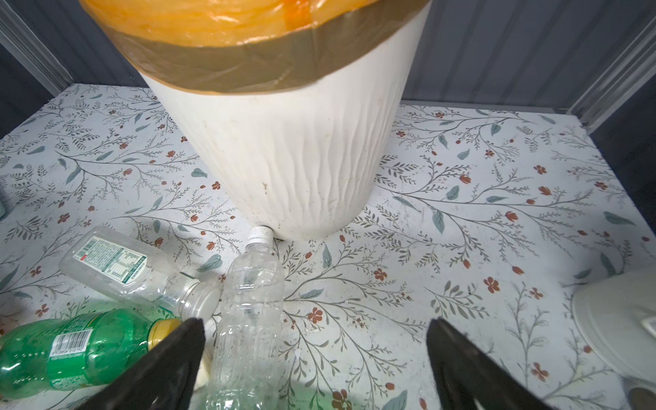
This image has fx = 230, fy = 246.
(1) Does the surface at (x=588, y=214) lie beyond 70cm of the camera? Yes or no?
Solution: No.
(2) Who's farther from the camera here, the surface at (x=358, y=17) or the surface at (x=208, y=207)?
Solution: The surface at (x=208, y=207) is further away.
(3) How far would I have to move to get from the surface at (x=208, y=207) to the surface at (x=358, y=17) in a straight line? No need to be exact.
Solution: Around 32cm.
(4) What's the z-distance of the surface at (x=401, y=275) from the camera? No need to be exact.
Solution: It's roughly 28cm from the lens.
